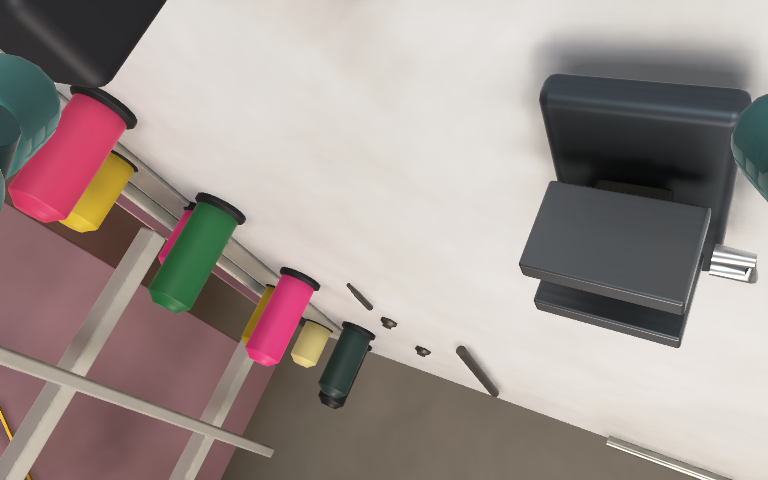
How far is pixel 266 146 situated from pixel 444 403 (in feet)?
9.549

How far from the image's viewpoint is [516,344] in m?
1.272

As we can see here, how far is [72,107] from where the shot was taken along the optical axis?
944mm

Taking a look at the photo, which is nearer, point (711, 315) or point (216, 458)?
point (711, 315)

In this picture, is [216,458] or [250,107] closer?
[250,107]

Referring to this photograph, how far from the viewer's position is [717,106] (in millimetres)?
401

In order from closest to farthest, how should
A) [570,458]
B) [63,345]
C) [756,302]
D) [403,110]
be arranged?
[403,110] → [756,302] → [63,345] → [570,458]

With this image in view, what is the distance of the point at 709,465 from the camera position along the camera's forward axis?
153.7 centimetres

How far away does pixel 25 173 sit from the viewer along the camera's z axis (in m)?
0.906

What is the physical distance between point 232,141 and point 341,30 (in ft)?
1.324

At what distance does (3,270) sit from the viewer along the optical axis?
183.6 cm

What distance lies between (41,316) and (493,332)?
4.903ft

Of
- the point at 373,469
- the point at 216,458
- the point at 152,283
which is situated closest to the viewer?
the point at 152,283

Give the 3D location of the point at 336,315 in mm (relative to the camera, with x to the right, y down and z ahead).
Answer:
(-139, 221, 1812)

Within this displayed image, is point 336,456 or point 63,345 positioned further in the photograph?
point 336,456

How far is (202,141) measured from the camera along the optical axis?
0.967 metres

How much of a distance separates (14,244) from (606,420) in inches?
68.82

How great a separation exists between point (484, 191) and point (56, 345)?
1.823m

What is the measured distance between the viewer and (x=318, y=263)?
1351 millimetres

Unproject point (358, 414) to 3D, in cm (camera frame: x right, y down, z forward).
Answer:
(-15.2, 104.1, 369.1)

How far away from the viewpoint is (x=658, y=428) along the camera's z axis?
4.633 feet

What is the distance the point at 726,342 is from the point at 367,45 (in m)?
0.623

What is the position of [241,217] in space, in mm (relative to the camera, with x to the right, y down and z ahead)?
(-287, -45, 1244)
